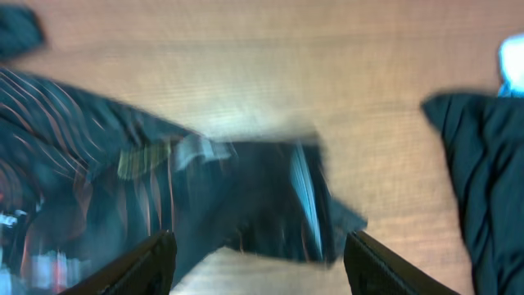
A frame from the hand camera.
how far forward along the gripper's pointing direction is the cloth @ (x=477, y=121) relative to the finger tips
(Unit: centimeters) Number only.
18.8
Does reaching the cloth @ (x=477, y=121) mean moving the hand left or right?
right
